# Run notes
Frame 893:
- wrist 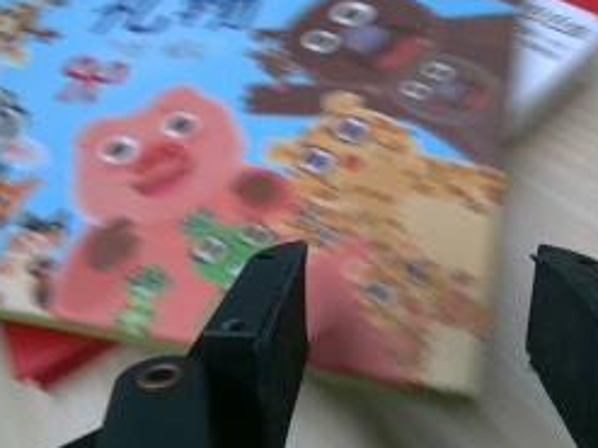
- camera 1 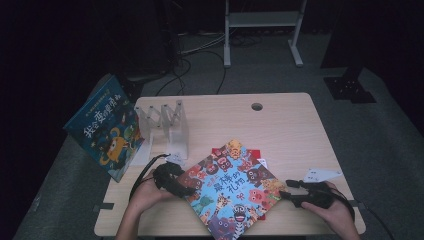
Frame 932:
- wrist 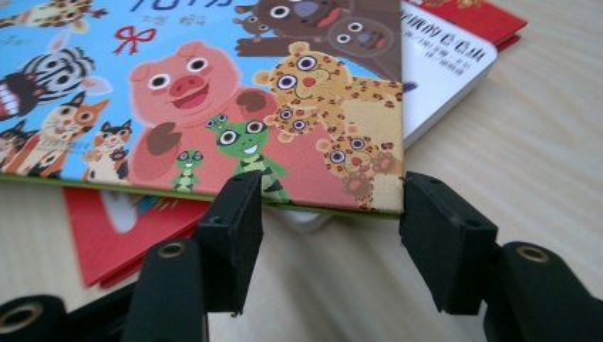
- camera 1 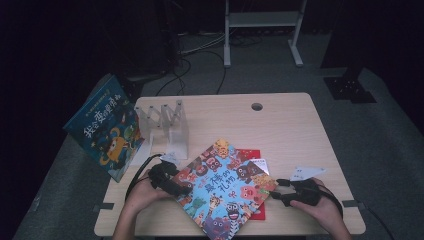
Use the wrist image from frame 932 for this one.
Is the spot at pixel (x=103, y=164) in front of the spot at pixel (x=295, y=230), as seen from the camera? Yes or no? yes
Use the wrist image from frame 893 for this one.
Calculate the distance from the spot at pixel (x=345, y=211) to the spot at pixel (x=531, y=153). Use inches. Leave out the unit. 3.4
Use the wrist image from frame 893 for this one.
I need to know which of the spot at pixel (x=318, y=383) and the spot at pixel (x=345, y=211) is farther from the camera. spot at pixel (x=318, y=383)
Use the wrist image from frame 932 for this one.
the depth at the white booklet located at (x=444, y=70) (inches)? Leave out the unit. 5.4
